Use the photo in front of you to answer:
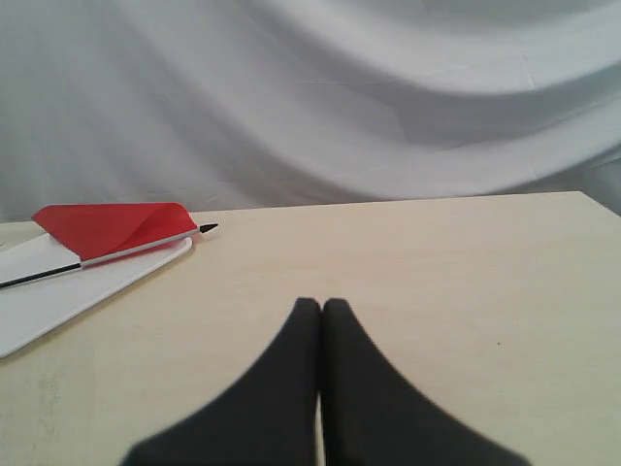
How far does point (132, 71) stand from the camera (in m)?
1.047

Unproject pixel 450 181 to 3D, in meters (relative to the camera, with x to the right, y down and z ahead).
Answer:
(0.372, -0.085, 1.262)

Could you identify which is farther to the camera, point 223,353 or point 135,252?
point 135,252

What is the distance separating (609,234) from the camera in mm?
601

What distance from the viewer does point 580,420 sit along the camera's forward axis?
34.7 centimetres

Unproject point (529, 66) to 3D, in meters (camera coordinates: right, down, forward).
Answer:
(0.518, -0.346, 1.136)

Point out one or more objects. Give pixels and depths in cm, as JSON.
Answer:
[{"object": "flag", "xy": [113, 226], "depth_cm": 59.4}]

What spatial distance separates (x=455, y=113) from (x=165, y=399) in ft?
3.304

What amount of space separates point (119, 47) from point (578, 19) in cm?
102.1

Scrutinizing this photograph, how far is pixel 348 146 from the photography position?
3.900 feet

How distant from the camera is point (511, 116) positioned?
3.917 feet

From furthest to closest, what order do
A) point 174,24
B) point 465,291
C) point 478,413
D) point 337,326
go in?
point 174,24, point 465,291, point 478,413, point 337,326

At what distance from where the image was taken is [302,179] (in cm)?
121.1

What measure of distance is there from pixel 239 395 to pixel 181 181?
114.5 cm

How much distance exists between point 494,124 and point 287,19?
0.568m

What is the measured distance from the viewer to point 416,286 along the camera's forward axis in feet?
1.659

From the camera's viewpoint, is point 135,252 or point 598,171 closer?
point 135,252

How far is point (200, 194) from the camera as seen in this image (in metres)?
1.193
